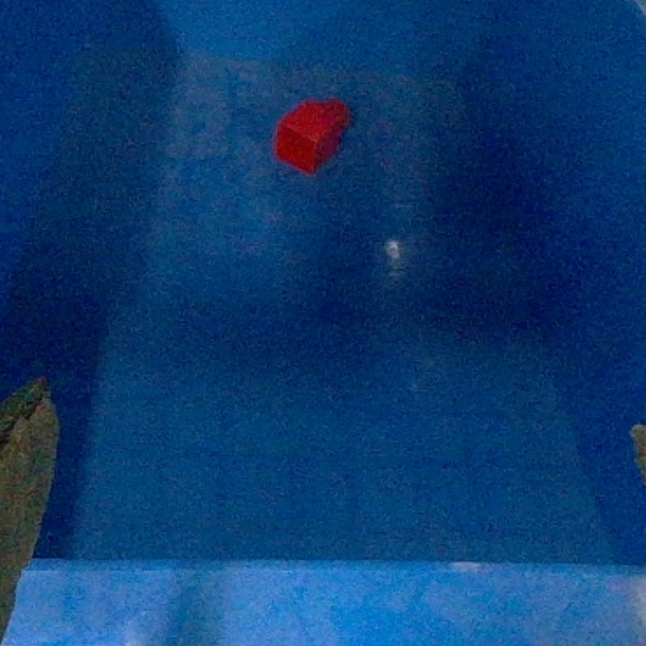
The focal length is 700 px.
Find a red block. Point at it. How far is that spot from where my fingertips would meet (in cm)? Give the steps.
Where the fingertips would meet: at (346, 407), depth ≈ 10.1 cm
Red block: at (315, 137), depth ≈ 47.8 cm
Forward = object depth − fingertip depth = 47.8 − 10.1 = 37.7 cm
Right of the fingertips ≈ 1.2 cm
Down from the fingertips ≈ -9.8 cm
Total distance = √(forward² + right² + down²) = √(37.7² + 1.2² + (-9.8)²) = 39.0 cm
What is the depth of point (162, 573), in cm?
14.4
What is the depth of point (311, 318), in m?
0.416
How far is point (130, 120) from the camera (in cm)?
51.2
